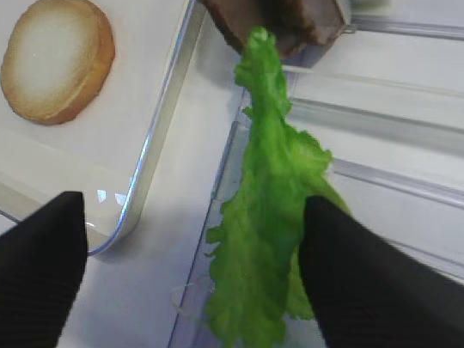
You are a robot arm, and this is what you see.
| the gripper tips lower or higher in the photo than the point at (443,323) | higher |
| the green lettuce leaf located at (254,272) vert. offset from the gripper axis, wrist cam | 23 mm down |
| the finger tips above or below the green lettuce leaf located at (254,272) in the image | above |
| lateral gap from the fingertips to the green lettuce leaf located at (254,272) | 18 mm right |
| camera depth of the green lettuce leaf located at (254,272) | 133 mm |
